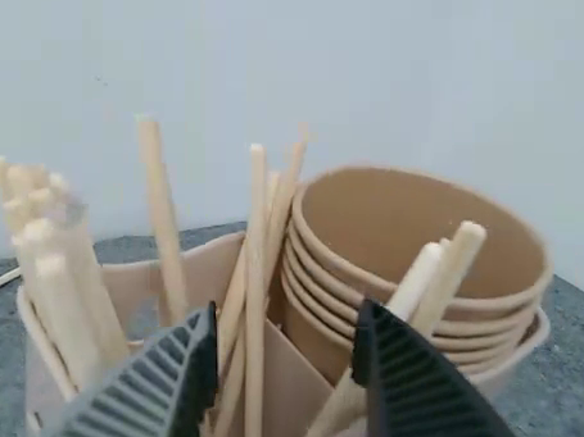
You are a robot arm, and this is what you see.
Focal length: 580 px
How far away does point 431,49 sit from the point where this was shot in metres? Round it. Digits only.

0.63

what is distance of point 371,236 to the camera
[metres] Round it. Digits only.

0.22

Point 248,103 is how far from the camera in metres? Round it. Digits only.

0.50

Which is nearest the camera out of point 206,167 and point 4,112?

point 4,112

please estimate depth for point 514,155
[metres] Round it. Digits only.

0.64

How far are point 206,167 and point 371,236 from each other in metres? Round it. Digits only.

0.31

how far away is point 326,100 from the camera in this shot
[metres] Round it. Digits only.

0.56

what's the real distance point 4,112 to point 431,49
[metres] Round it. Digits only.

0.44

